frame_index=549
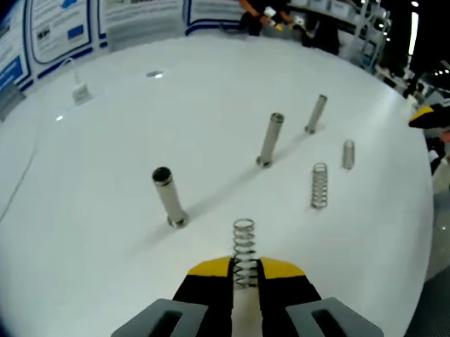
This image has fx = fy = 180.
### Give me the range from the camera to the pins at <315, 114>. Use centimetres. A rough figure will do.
about 21 cm

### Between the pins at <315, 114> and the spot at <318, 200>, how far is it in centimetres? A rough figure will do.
about 12 cm

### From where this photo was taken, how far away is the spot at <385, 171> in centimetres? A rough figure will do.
about 19 cm

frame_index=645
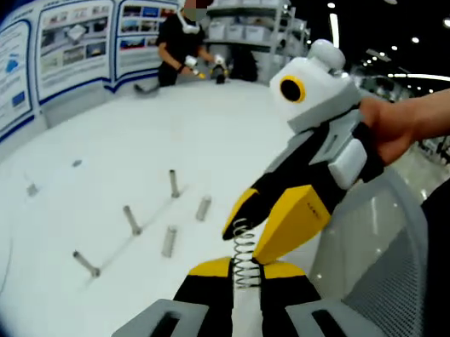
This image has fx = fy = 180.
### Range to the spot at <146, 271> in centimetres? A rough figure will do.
about 21 cm

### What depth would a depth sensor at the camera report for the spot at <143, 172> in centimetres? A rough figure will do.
about 38 cm

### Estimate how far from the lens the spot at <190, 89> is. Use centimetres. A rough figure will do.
about 113 cm

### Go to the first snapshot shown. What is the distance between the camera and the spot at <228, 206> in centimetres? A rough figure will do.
about 15 cm

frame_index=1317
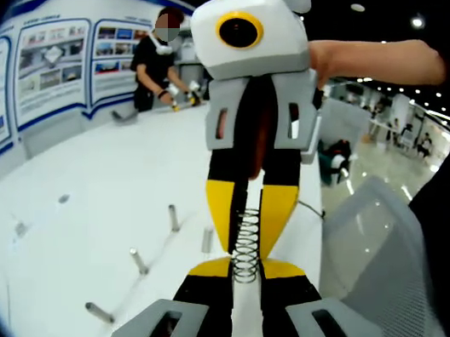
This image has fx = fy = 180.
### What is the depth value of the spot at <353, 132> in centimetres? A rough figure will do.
about 103 cm

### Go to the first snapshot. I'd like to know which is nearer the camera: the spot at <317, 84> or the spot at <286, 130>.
the spot at <286, 130>

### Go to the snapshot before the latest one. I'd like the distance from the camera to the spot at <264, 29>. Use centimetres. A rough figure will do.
about 185 cm

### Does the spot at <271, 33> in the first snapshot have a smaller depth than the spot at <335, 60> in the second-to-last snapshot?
nope

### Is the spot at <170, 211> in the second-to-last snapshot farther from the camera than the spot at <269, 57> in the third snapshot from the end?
nope

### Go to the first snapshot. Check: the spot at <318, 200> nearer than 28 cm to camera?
yep

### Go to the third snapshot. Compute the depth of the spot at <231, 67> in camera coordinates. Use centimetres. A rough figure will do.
about 11 cm

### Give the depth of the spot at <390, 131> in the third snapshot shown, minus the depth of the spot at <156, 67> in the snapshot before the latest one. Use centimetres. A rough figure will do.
140 cm

